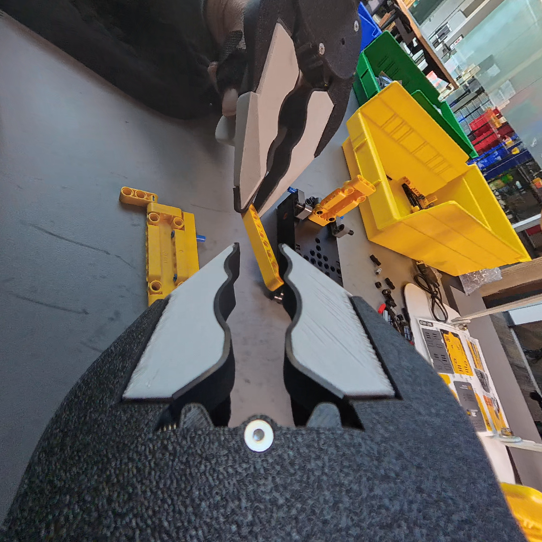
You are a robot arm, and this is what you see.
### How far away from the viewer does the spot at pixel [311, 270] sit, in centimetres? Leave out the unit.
11.2

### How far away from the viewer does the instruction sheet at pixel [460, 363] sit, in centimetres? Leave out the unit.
33.2

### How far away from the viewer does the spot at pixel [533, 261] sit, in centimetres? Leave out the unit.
202.8

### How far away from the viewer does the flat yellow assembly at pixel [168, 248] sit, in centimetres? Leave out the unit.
16.9

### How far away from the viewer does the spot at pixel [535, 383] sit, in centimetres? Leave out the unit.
278.8

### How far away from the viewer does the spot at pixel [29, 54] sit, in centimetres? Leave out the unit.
16.6

